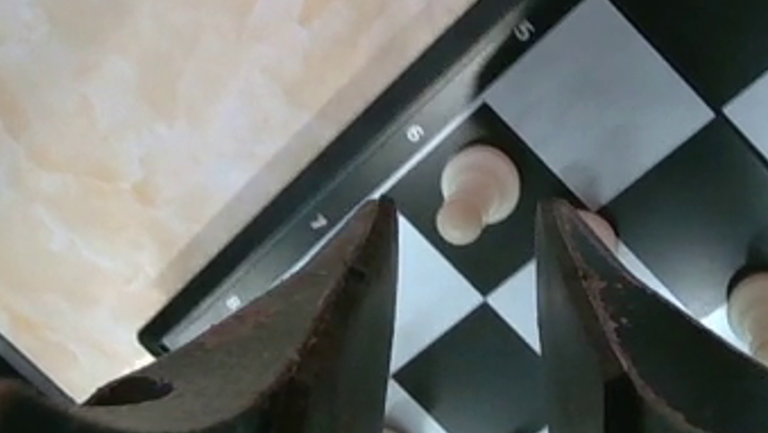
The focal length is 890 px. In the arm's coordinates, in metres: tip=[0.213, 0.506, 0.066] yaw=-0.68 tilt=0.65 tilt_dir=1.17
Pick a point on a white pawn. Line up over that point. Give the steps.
White pawn: at (481, 177)
Where the gripper would land: (500, 158)
Error right in the image ~ -0.004 m
Error up in the image ~ -0.005 m
Image right, in the arm's axes = (cos(yaw), sin(yaw)) = (cos(-0.68), sin(-0.68)) = (0.778, -0.629)
Image up, in the arm's axes = (-sin(yaw), cos(yaw)) = (0.629, 0.778)
Move = error right * image right + error up * image up = -0.004 * (0.778, -0.629) + (-0.005) * (0.629, 0.778) = (-0.006, -0.001) m
New position = tip + move = (0.213, 0.506) + (-0.006, -0.001) = (0.207, 0.505) m
Length of the move = sqrt((-0.006)**2 + (-0.001)**2) = 0.006 m
Lined up already (within 0.02 m)? 0.006 < 0.02, so yes
